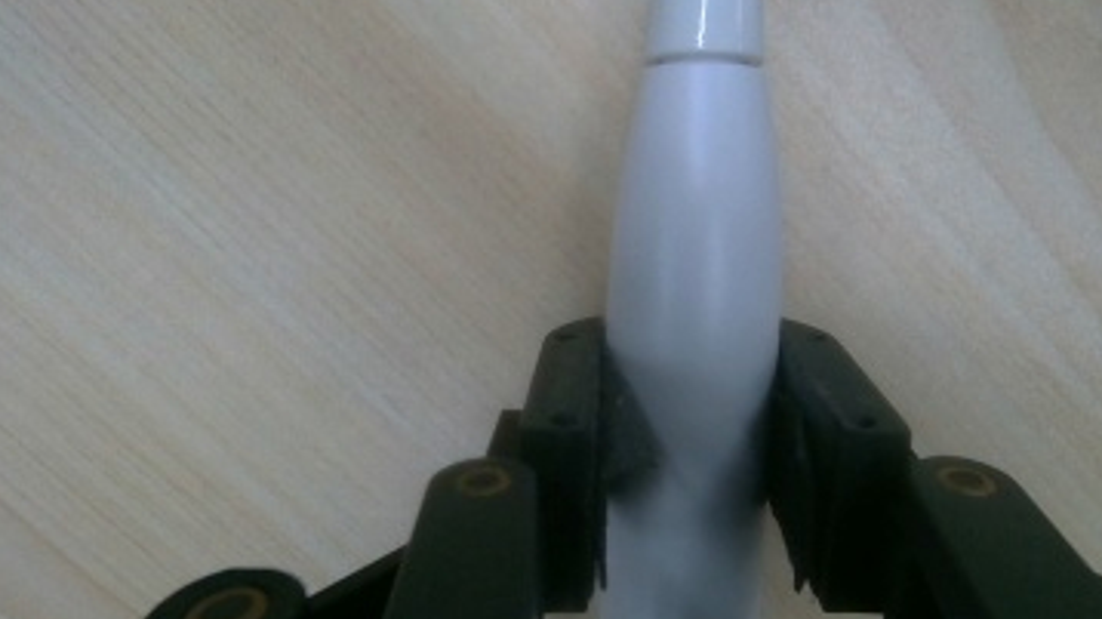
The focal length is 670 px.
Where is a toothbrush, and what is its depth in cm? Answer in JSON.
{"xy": [691, 321], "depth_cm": 8.4}
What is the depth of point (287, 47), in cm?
10.8
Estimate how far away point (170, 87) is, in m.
0.11
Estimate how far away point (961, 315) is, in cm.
11.2
